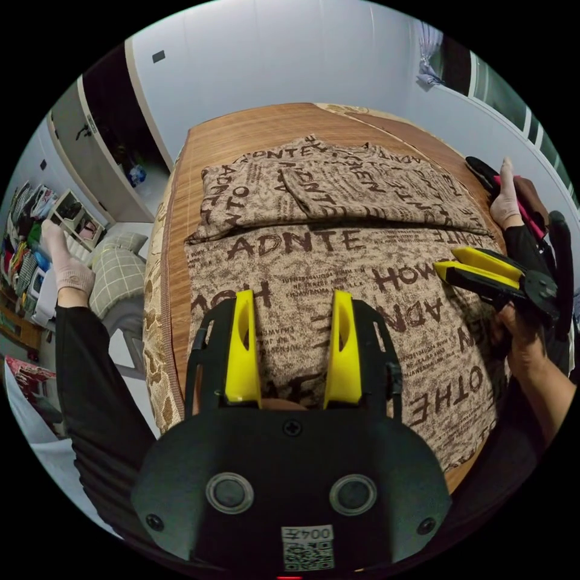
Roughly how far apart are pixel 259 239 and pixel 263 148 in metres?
0.427

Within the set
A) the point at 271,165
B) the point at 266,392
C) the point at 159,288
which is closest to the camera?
the point at 266,392

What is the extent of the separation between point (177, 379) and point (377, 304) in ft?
0.946

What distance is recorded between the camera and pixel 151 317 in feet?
0.744

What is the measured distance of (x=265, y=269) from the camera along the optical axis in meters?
0.239

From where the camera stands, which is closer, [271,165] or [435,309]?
[435,309]

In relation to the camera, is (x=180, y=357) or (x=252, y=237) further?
(x=252, y=237)

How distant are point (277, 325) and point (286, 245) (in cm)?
12.2

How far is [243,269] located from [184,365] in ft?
0.523

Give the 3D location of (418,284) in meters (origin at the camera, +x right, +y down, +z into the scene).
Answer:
(0.200, -0.015, 0.224)

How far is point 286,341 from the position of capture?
19.7 centimetres

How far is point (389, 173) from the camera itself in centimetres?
32.8

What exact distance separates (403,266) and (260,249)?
8.99 inches

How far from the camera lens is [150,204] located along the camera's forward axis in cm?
150.5

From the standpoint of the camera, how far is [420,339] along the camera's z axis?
0.629 ft

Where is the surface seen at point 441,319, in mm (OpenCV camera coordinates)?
(231, 39, 200)

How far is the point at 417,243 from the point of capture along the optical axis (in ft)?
0.842

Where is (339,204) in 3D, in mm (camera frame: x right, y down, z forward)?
(82, -156, 264)

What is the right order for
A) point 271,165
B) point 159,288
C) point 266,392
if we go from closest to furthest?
point 266,392 < point 159,288 < point 271,165

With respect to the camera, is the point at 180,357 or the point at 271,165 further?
the point at 271,165

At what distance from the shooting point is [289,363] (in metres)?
0.187

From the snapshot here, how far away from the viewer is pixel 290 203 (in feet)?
0.914

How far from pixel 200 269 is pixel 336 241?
21.8 centimetres
